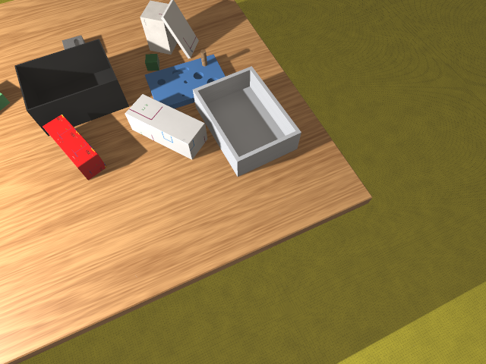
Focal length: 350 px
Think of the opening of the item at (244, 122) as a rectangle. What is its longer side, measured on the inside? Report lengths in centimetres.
Around 17.2 centimeters

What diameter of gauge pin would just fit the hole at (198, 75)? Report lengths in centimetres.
Around 2.2 centimeters

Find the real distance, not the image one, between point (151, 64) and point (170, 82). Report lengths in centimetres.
Around 6.6 centimeters

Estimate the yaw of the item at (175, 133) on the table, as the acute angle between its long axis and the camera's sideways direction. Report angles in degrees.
Around 29°

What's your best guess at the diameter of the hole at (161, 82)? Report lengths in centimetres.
Around 1.7 centimeters

